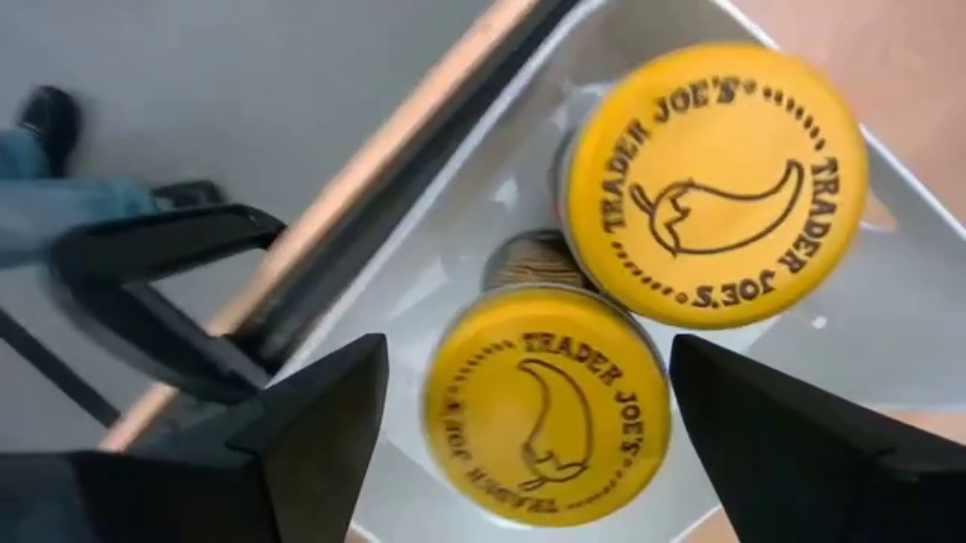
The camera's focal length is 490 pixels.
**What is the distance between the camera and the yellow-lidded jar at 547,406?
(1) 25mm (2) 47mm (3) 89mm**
3

